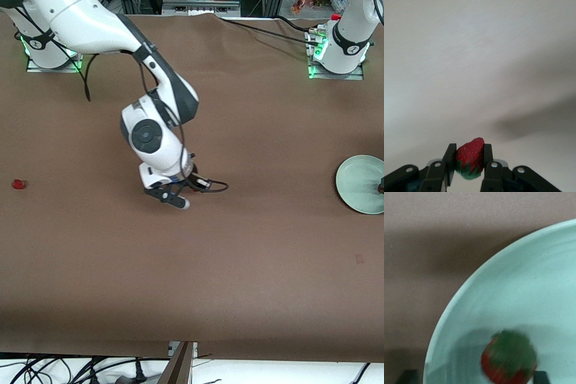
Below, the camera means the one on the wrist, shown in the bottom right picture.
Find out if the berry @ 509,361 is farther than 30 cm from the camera no
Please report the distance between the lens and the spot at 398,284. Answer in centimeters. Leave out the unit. 17.7
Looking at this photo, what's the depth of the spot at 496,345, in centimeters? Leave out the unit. 17.0
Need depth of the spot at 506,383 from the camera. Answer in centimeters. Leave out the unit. 16.8
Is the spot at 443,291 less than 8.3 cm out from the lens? no
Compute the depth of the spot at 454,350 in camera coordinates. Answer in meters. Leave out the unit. 0.177
